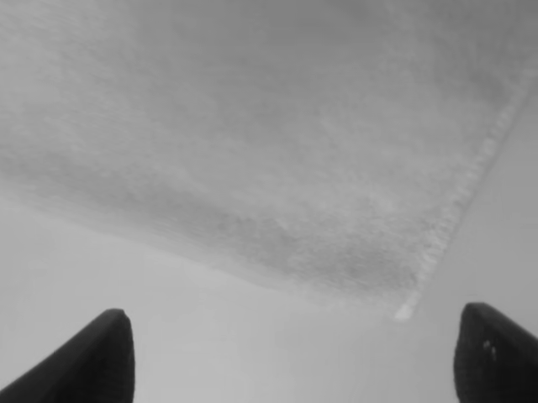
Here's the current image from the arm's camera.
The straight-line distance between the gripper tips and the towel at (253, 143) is 0.08 m.
